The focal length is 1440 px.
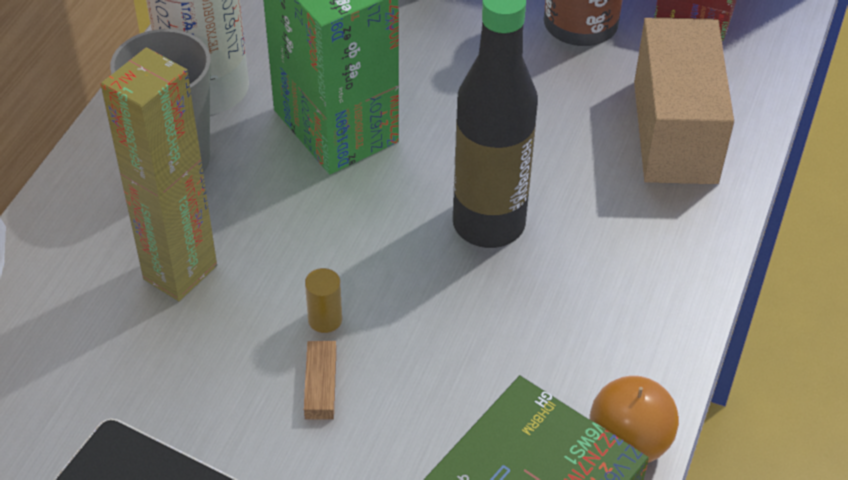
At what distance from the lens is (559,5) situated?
50.65 inches

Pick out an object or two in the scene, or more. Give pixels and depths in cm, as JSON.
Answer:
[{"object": "cylinder", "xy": [323, 300], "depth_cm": 106.6}, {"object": "block", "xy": [320, 380], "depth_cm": 105.3}]

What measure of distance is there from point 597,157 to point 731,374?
30.45 inches

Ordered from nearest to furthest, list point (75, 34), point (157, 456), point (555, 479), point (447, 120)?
point (555, 479) < point (157, 456) < point (447, 120) < point (75, 34)

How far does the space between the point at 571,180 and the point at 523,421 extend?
29.8cm

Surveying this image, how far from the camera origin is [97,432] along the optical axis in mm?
1028

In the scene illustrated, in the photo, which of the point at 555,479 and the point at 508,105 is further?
the point at 508,105

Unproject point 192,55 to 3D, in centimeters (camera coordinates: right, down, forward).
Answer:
(-18.6, -14.8, 115.9)

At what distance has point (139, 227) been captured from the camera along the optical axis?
1.072 metres

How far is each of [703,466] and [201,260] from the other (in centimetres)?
99.4

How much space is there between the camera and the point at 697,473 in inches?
74.47

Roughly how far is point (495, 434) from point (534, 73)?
0.433 metres

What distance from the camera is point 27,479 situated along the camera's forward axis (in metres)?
1.012

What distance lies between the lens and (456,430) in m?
1.042

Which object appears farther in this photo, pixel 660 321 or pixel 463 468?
pixel 660 321

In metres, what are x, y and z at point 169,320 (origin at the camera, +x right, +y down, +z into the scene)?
(-0.194, 0.062, 1.103)

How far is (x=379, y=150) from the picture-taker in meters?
1.220

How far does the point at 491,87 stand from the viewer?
1034 mm
